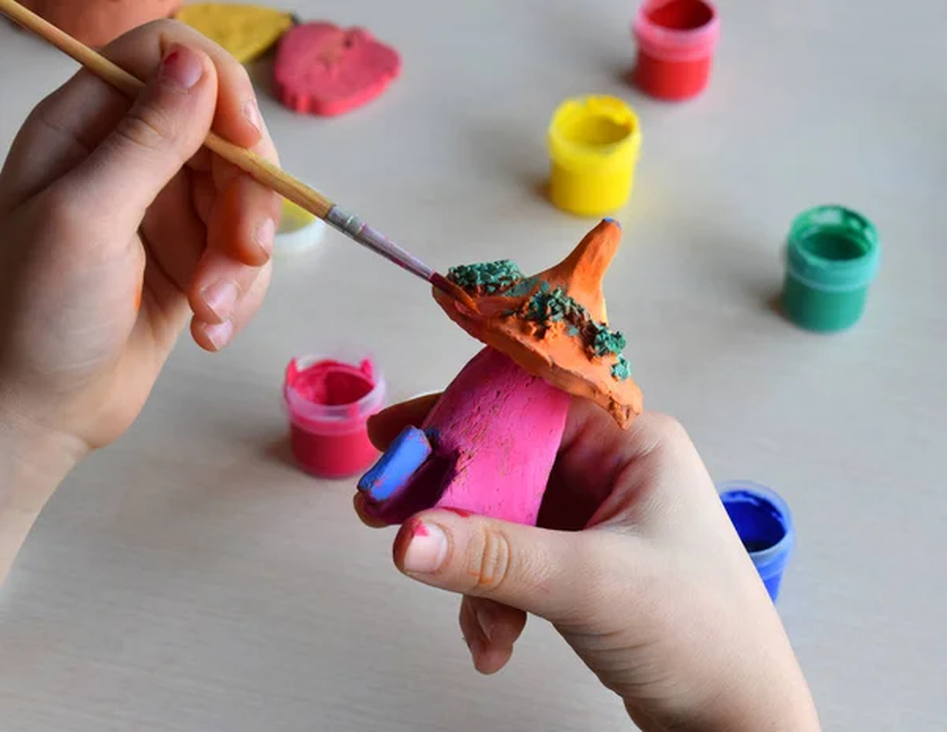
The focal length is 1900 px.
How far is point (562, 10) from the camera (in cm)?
77.3
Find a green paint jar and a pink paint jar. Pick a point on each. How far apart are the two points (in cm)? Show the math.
Green paint jar: pixel (829, 268), depth ≈ 63.6 cm
Pink paint jar: pixel (332, 414), depth ≈ 59.7 cm
Gap across the image ≈ 17.0 cm
Depth gap = 63.6 − 59.7 = 3.9 cm
Straight-line distance = √(gap across the image² + depth gap²) = √(17.0² + 3.9²) = 17.4 cm
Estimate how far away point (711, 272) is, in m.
0.670
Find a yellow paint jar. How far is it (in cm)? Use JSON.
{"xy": [592, 155], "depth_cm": 67.2}
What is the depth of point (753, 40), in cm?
76.0
